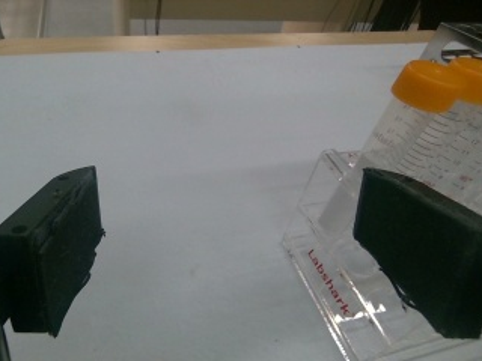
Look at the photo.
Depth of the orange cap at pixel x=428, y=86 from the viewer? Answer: 113 mm
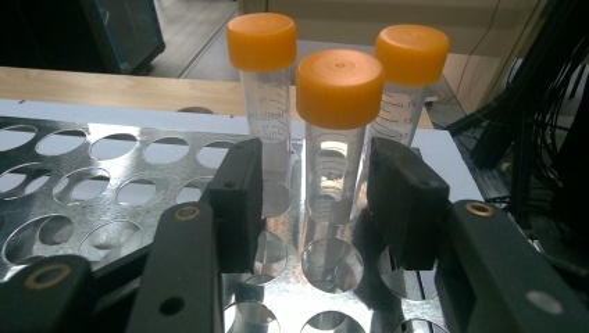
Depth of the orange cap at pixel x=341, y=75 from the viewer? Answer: 68 mm
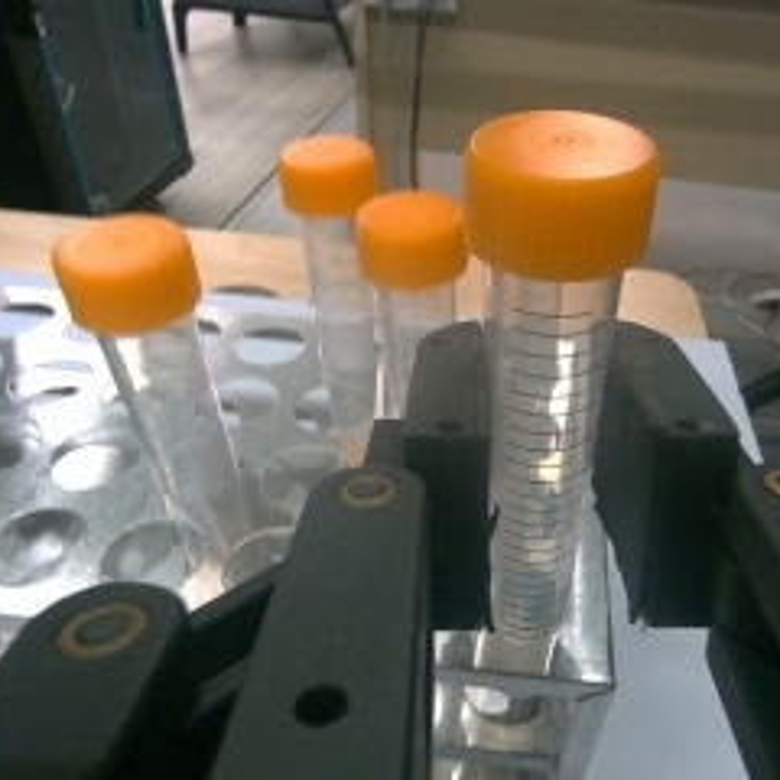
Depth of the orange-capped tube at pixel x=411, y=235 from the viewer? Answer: 129 mm
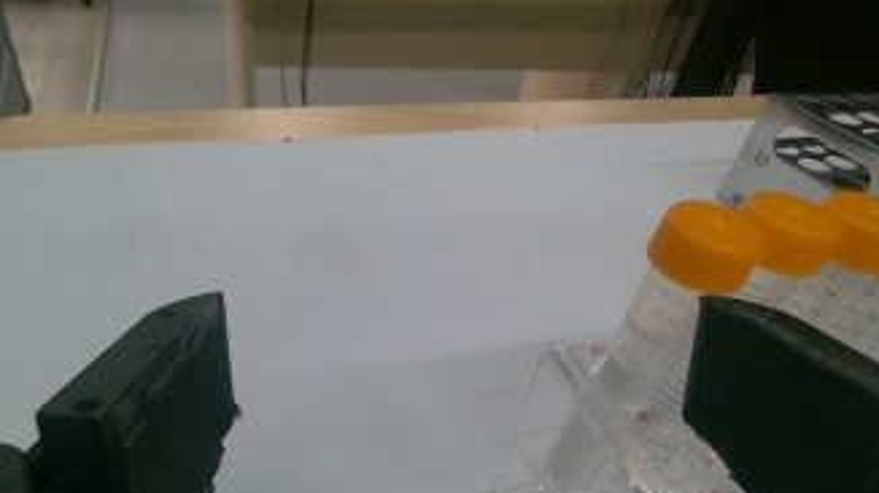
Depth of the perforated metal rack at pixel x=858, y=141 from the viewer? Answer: 320 mm
